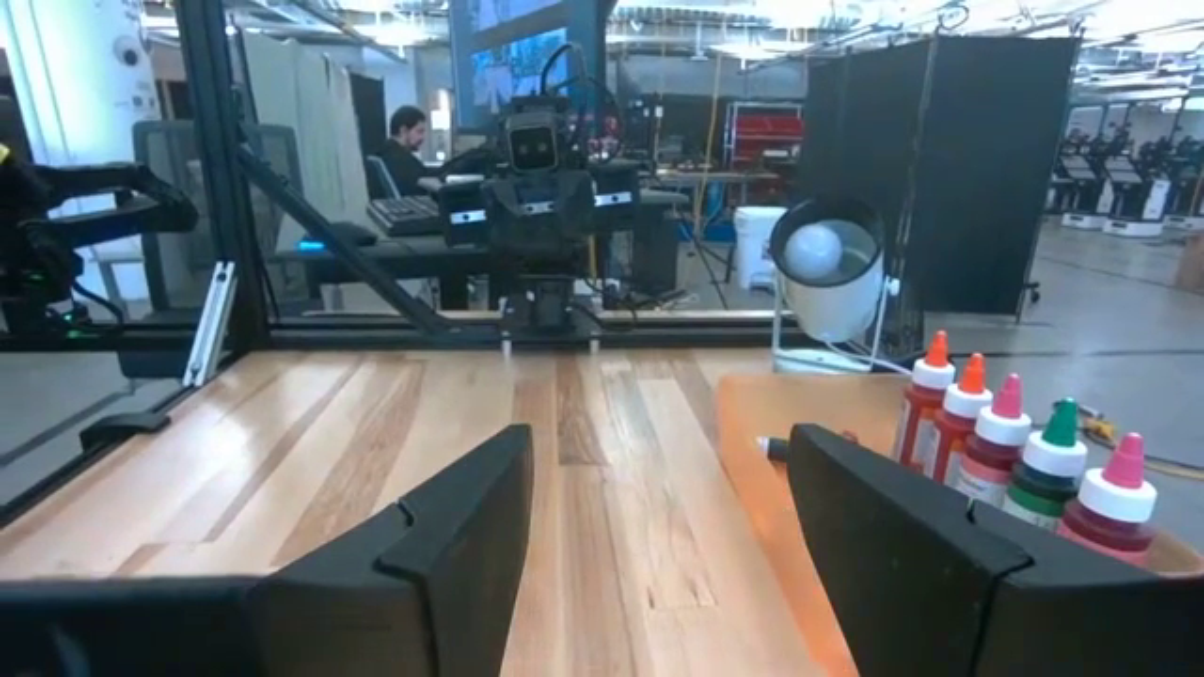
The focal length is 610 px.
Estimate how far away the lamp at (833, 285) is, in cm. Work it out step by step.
Physical size ≈ 12.6 cm
Edges: (776, 286), (898, 284)
Size in pixels = √((898 − 776)² + (286 − 284)²) = 122 px
Depth = focal length × physical size / size in pixels = 610 × 12.6 / 122 = 63.0 cm
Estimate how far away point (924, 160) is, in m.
3.458
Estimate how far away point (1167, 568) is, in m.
0.284
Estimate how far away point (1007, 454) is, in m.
0.359
